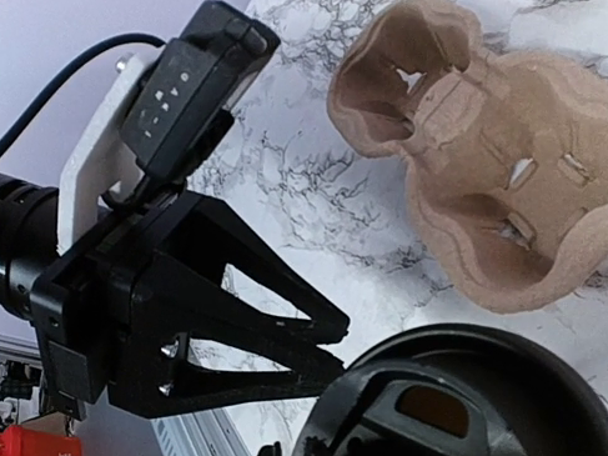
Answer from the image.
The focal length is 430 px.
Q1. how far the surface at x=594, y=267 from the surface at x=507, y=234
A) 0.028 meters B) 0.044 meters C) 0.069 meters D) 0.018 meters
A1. C

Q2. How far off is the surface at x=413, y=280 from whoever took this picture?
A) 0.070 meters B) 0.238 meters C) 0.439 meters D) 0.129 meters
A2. B

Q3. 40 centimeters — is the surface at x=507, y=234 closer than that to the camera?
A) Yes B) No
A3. A

